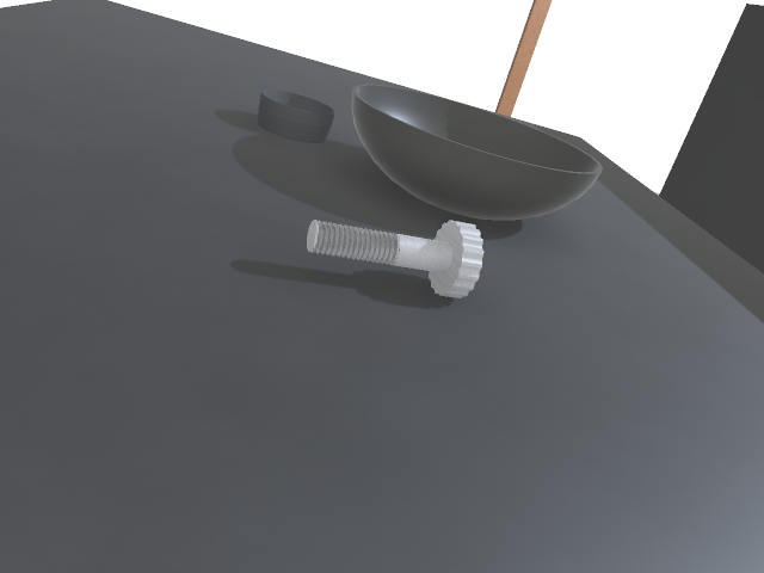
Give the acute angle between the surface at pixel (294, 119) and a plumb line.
Around 4°
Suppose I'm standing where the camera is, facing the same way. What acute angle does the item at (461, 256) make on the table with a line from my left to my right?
Around 16°
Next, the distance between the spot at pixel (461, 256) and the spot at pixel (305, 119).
Around 266 millimeters
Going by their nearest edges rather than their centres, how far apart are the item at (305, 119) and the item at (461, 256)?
Around 231 millimeters
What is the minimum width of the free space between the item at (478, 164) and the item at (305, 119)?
Around 32 millimeters
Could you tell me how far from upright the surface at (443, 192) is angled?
Around 48°
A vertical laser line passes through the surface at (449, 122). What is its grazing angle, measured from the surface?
Around 25°
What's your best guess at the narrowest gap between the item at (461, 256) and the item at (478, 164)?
Around 86 millimeters
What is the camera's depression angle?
Around 23°
